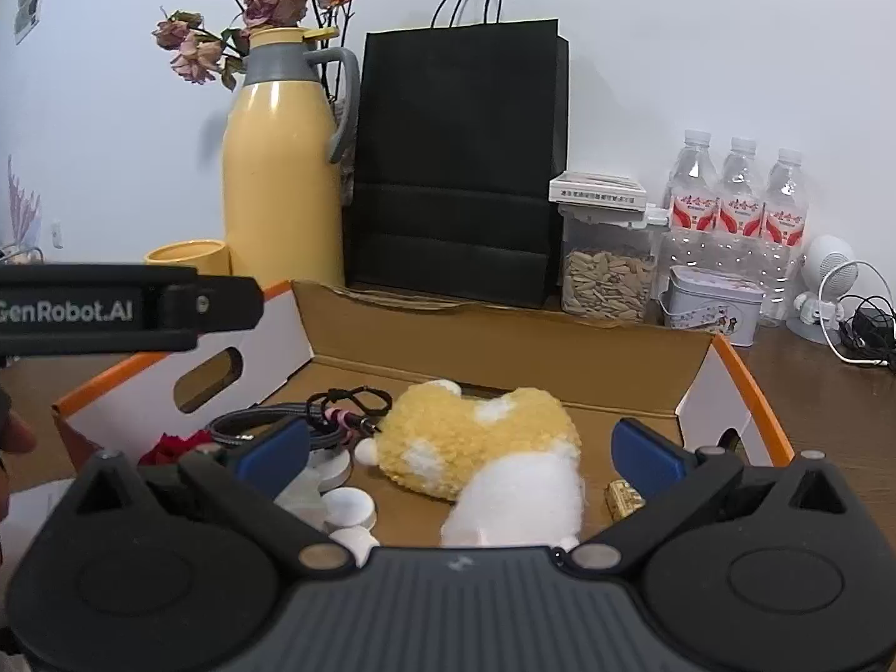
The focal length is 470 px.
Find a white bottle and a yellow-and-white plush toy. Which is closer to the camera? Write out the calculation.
White bottle: pixel (690, 199), depth ≈ 48.9 cm
Yellow-and-white plush toy: pixel (437, 436), depth ≈ 21.4 cm
Depths: 21.4 < 48.9
Closer to the camera: yellow-and-white plush toy
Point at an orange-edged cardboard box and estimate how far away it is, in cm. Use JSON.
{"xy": [320, 338], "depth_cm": 36.5}
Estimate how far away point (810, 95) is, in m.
0.424
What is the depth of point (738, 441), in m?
0.208
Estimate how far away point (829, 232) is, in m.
0.469
